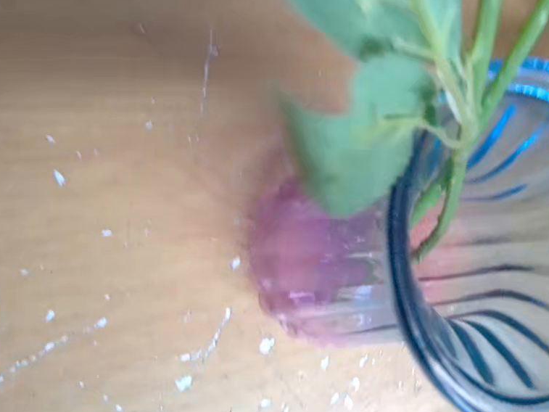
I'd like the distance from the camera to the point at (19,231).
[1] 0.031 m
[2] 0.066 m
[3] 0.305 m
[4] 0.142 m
3
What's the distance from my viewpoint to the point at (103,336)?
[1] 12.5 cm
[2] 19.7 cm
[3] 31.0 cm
3
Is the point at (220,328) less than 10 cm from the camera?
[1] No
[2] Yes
1
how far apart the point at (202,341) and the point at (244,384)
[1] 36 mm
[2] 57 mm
1
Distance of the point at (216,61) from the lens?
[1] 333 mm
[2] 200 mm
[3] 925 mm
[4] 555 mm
1
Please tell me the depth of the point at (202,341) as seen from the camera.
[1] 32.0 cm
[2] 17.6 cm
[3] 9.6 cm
1
